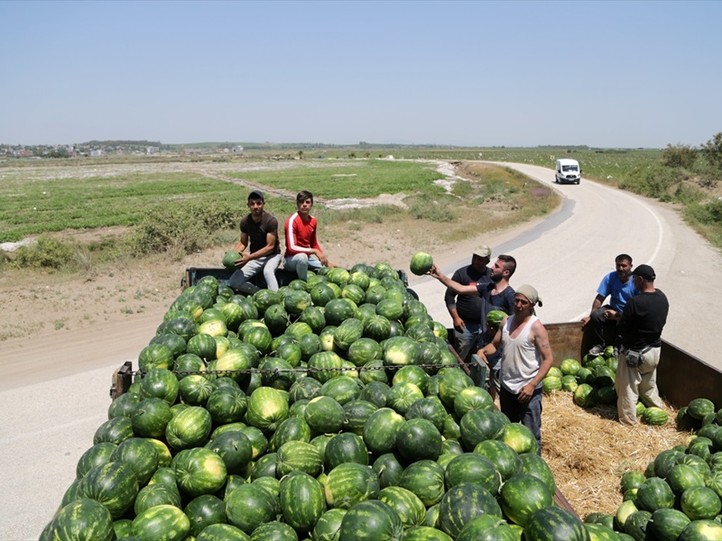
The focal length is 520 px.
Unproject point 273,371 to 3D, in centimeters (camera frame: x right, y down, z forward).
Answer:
(-86, 99, 506)

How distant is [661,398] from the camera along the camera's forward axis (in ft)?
25.0

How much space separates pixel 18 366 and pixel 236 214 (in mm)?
14810

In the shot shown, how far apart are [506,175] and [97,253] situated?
163 feet

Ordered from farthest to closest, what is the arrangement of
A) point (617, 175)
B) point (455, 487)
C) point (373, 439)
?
point (617, 175), point (373, 439), point (455, 487)

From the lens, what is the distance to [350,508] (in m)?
3.27

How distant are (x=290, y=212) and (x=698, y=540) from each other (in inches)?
1189

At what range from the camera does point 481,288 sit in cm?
735

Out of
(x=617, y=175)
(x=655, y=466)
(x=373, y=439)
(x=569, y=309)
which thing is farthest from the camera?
(x=617, y=175)

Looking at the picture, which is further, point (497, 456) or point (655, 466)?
point (655, 466)

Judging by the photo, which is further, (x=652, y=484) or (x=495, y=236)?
(x=495, y=236)

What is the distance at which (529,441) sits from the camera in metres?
4.29

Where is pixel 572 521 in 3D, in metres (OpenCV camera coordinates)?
(1.25, 1.49, 3.10)

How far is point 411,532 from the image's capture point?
3.18 m

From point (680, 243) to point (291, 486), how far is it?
2293 centimetres

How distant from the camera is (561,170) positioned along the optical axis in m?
51.6

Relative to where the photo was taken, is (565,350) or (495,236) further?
(495,236)

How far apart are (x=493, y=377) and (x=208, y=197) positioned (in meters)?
40.5

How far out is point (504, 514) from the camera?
352 centimetres

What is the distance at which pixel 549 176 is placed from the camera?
62764 millimetres

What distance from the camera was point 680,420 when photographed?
6934 mm

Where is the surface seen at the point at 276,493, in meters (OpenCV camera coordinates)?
(-0.60, 1.57, 3.64)

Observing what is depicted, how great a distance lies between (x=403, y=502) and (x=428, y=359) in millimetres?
2123
